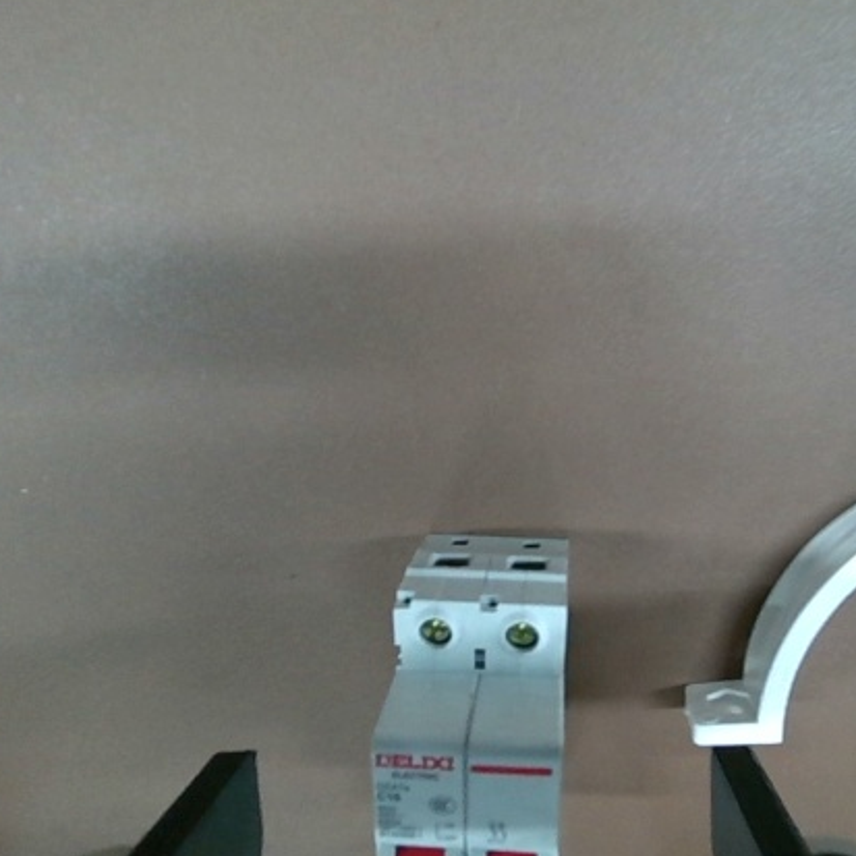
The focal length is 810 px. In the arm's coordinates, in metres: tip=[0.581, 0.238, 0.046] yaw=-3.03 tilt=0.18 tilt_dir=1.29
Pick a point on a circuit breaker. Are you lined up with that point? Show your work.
Circuit breaker: pixel (473, 792)
Going straight down, the gripper lands at: (484, 765)
Gap right in the picture ≈ 0.000 m
Gap up in the picture ≈ 0.004 m
Picture right, in the arm's axes = (cos(yaw), sin(yaw)) = (cos(-3.03), sin(-3.03)) = (-0.994, -0.111)
Picture up, in the arm's axes = (-sin(yaw), cos(yaw)) = (0.111, -0.994)
Move = gap right × picture right + gap up × picture up = 0.000 × (-0.994, -0.111) + 0.004 × (0.111, -0.994) = (0.000, -0.004) m
Goal = tip + move = (0.581, 0.238) + (0.000, -0.004) = (0.581, 0.234) m
Length of the move = √(0.000² + (-0.004)²) = 0.004 m
Lined up (within 0.02 m)? 0.004 < 0.02, so yes
